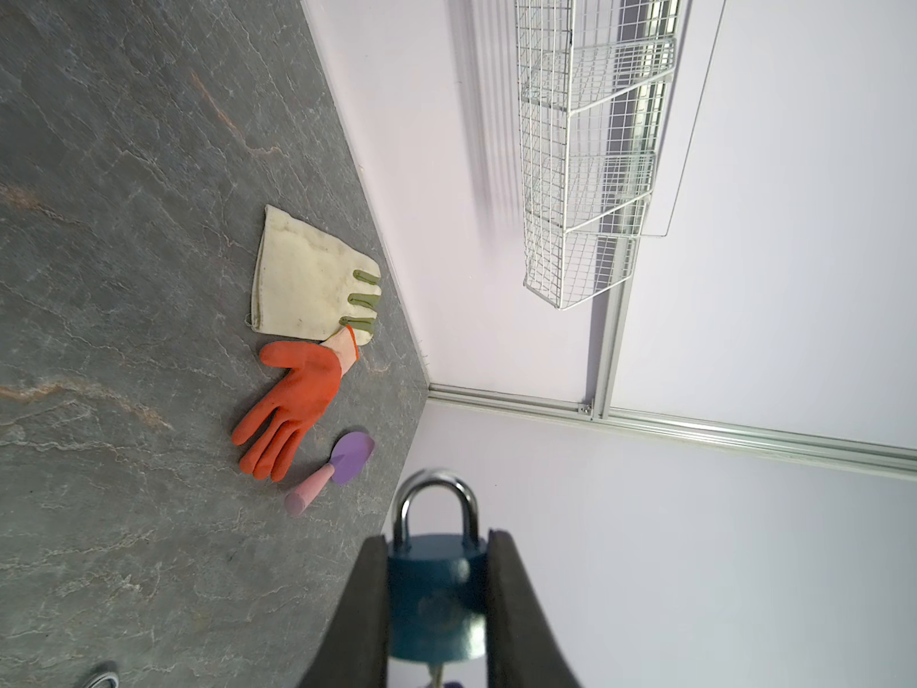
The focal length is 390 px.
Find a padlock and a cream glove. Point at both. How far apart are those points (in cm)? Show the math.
Padlock: pixel (434, 565), depth ≈ 8.4 cm
Cream glove: pixel (316, 290), depth ≈ 49.3 cm
Difference across the image ≈ 17.8 cm
Depth difference = 49.3 − 8.4 = 40.9 cm
Total distance = √(difference across the image² + depth difference²) = √(17.8² + 40.9²) = 44.6 cm
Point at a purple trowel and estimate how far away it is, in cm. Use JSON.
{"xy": [354, 448], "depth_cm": 60.9}
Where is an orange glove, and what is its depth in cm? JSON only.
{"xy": [301, 397], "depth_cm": 46.4}
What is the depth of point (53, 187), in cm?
25.1
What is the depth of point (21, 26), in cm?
23.2
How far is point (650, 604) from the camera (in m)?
0.642
